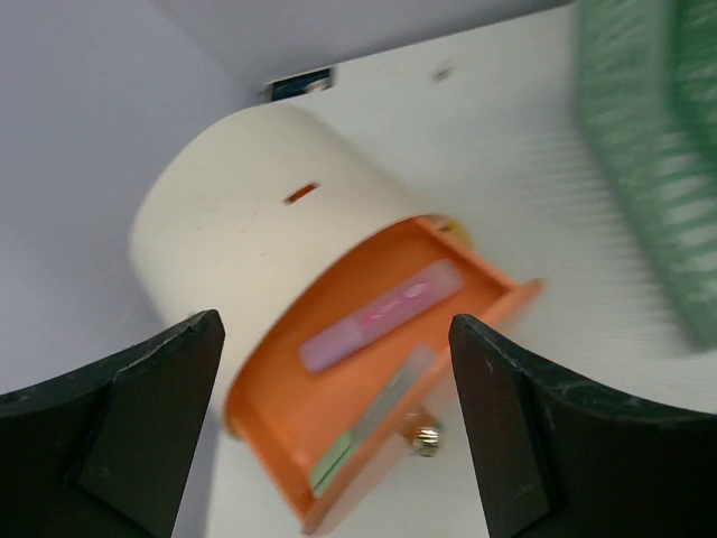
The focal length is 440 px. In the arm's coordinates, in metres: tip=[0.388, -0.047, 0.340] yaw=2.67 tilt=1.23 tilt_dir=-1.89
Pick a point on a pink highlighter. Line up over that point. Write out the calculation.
Pink highlighter: pixel (439, 280)
Going straight down, the gripper lands at: (474, 383)
Gap right in the picture ≈ 0.010 m, ignoring height (the point only appears left of the landing spot because of the viewpoint)
Gap up in the picture ≈ 0.050 m
Picture right, in the arm's axes = (cos(yaw), sin(yaw)) = (cos(2.67), sin(2.67)) = (-0.891, 0.454)
Picture up, in the arm's axes = (-sin(yaw), cos(yaw)) = (-0.454, -0.891)
Move = gap right · picture right + gap up · picture up = 0.010 · (-0.891, 0.454) + 0.050 · (-0.454, -0.891) = (-0.032, -0.040) m
Goal = tip + move = (0.388, -0.047) + (-0.032, -0.040) = (0.356, -0.087) m
Distance to move = √((-0.032)² + (-0.040)²) = 0.051 m
Lined up before the move (within 0.02 m)? 0.051 ≥ 0.02, so no
